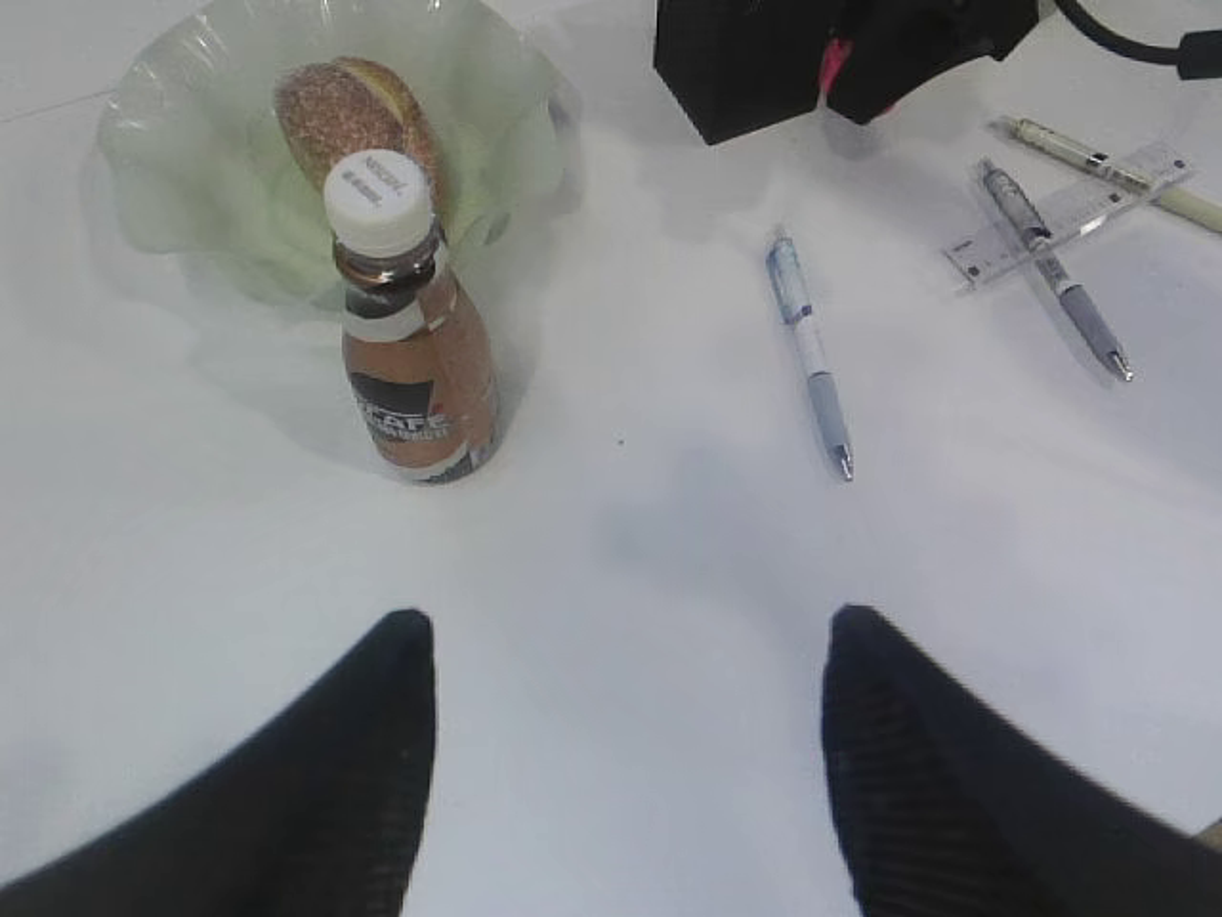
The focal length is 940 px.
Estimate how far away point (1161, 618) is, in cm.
40.7
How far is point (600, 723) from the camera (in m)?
0.38
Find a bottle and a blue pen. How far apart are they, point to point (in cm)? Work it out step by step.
Bottle: pixel (417, 354), depth ≈ 34.0 cm
Blue pen: pixel (783, 258), depth ≈ 48.0 cm
Offset in the image plane ≈ 16.9 cm
Depth offset = 48.0 − 34.0 = 14.0 cm
Distance = √(offset in the image plane² + depth offset²) = √(16.9² + 14.0²) = 21.9 cm
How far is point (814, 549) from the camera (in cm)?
41.6
